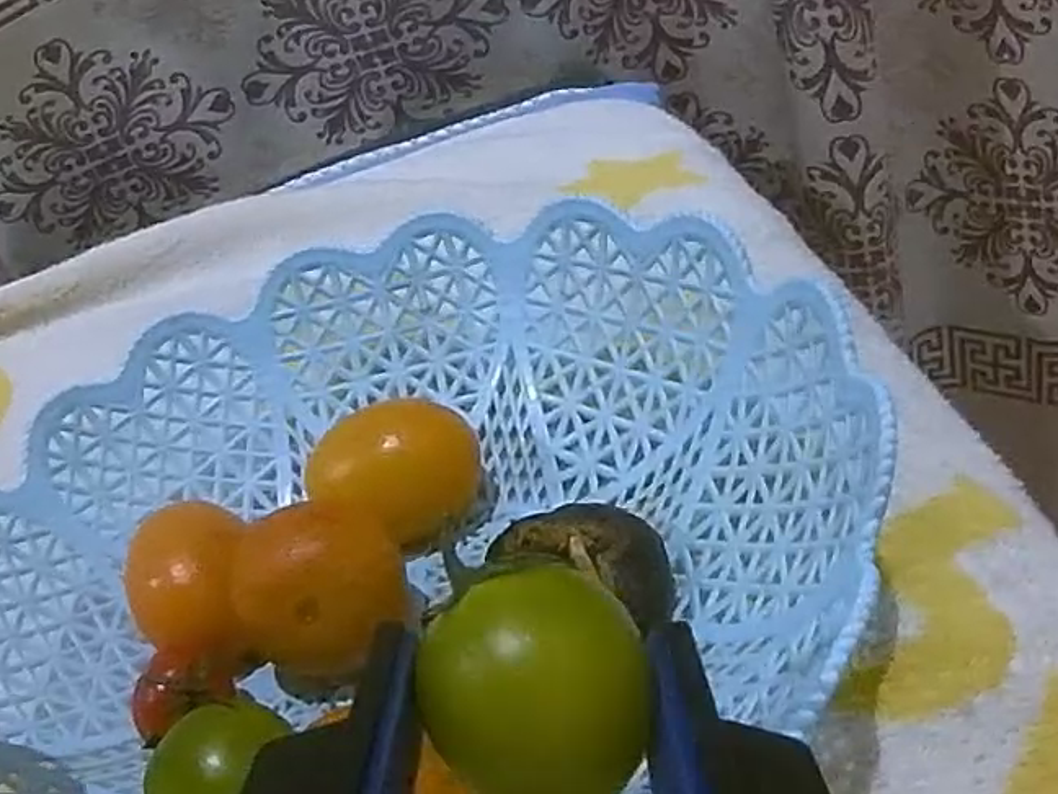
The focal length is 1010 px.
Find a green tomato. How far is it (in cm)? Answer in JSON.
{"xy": [531, 678], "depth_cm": 10.6}
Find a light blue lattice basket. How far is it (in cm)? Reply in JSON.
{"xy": [613, 361], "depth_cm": 24.9}
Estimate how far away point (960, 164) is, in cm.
52.5
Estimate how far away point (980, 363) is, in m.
0.588
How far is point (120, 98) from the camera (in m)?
0.495
